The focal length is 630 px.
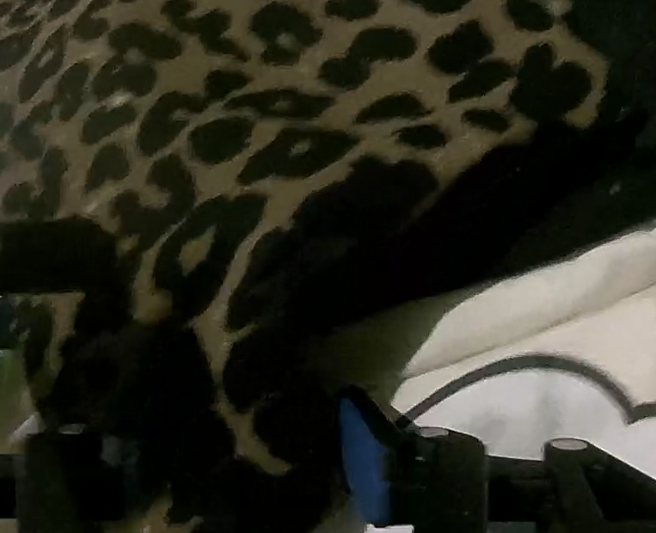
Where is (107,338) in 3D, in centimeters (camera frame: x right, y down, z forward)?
(-5.8, 1.9, 16.4)

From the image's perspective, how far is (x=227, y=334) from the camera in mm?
146

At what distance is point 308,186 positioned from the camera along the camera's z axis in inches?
5.93

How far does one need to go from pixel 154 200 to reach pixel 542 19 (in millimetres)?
120

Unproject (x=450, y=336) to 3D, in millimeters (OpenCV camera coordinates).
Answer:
(33, 19, 172)

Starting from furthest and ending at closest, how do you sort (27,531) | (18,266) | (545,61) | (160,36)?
(160,36)
(545,61)
(18,266)
(27,531)

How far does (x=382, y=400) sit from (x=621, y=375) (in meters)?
0.065

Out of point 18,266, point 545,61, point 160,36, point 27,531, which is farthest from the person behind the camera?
point 160,36

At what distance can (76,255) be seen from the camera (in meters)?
0.155

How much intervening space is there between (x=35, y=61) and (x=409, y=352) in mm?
165

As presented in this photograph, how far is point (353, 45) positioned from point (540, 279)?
0.084 m

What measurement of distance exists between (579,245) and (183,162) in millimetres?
111

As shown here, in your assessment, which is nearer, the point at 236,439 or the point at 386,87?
the point at 236,439

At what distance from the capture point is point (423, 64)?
0.172 m

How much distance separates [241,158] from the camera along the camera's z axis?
0.164 m

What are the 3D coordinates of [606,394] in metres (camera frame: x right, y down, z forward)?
(0.072, 0.033, 0.155)

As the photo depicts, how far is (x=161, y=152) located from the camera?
17.6cm

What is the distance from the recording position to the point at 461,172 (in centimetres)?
15.2

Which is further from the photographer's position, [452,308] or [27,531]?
[452,308]

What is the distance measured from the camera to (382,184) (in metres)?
0.151

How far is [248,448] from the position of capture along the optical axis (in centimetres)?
14.5

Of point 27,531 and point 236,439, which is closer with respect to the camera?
point 27,531

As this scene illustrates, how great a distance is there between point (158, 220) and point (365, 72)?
2.76 inches
